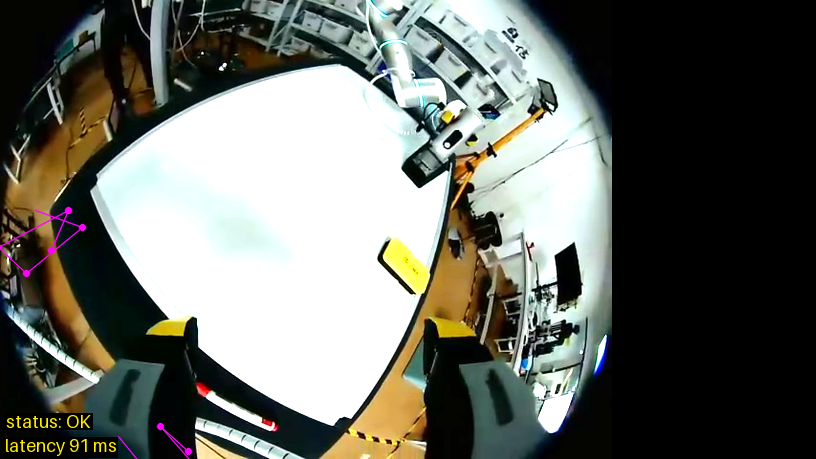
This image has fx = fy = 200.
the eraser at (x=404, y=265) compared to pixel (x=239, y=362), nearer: pixel (x=239, y=362)
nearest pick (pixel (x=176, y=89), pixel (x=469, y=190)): pixel (x=176, y=89)
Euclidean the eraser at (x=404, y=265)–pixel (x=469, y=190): 82.5 inches
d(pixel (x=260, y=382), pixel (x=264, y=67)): 27.8 inches
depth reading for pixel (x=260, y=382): 7.9 inches
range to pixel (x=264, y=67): 16.5 inches
